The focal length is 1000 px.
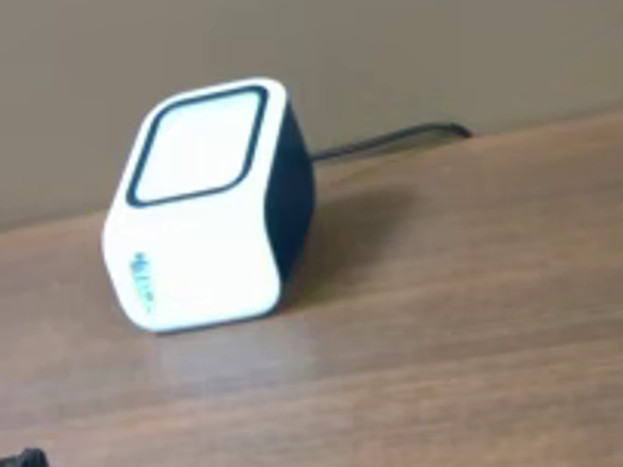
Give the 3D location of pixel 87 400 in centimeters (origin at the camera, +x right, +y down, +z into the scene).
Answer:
(-10.3, 8.0, 52.7)

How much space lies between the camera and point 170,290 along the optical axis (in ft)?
1.768

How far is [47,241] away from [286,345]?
0.923ft

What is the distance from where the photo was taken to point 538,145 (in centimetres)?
59.8

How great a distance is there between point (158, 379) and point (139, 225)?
0.077 m

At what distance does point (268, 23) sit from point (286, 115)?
11.0cm

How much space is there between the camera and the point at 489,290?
0.480 metres

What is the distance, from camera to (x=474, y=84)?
2.062 ft

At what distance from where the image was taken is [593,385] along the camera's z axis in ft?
1.294

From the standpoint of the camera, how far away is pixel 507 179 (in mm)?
572

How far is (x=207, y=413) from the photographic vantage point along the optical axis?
48.0cm

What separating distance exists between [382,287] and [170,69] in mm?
245

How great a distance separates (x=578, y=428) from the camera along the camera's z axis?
37.7cm

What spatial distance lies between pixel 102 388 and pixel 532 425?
0.233 meters

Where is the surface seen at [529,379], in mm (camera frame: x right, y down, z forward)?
(91, 61, 412)

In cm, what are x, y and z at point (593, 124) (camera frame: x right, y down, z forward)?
(17.5, -6.7, 59.9)

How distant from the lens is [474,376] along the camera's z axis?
428mm

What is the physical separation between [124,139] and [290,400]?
0.311m
